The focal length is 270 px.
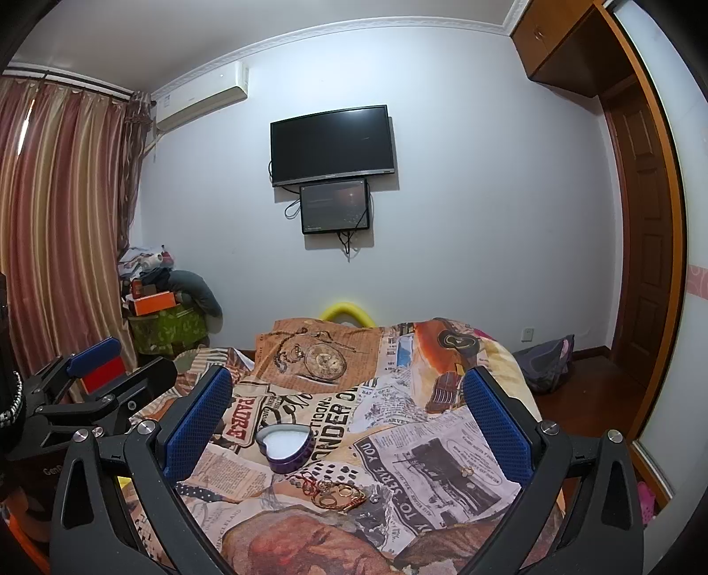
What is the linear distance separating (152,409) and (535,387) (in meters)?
1.85

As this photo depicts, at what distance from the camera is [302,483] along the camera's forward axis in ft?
0.99

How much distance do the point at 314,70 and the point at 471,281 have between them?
1.72 m

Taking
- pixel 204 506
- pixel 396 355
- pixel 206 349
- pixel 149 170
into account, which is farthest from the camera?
pixel 149 170

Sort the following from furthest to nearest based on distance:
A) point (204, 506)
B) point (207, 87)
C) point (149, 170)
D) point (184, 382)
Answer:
point (149, 170), point (207, 87), point (184, 382), point (204, 506)

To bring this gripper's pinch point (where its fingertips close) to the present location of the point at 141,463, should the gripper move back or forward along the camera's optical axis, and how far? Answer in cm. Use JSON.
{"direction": "back", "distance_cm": 8.0}

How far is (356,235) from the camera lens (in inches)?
62.32

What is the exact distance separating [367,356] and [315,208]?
97.1 centimetres

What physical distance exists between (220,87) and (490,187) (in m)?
1.92

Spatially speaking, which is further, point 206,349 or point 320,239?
point 320,239

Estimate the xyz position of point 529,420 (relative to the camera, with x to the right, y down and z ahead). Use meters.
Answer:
(0.065, 0.045, 0.072)

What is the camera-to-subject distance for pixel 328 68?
1.37 meters

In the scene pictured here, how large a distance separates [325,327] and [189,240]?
56.88 inches

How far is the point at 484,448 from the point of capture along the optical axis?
0.35 meters

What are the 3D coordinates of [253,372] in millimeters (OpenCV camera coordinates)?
(-263, 230, 732)

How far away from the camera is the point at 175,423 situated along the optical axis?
0.232ft

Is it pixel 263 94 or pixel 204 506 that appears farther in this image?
pixel 263 94

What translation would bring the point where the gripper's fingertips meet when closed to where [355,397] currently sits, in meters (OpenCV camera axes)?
(0.023, 0.190, 0.433)

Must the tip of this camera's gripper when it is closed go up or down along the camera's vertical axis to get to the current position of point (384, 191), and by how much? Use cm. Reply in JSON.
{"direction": "up", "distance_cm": 62.3}

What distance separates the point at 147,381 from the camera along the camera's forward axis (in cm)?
10.9

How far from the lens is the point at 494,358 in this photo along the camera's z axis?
2.332ft

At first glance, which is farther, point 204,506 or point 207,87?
point 207,87

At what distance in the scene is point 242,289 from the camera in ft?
5.84

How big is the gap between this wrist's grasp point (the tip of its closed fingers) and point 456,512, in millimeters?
288

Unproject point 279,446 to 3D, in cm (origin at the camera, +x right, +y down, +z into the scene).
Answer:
(-10.9, 25.9, 39.7)

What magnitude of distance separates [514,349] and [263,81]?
2.55 m

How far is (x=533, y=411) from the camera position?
1.639 feet
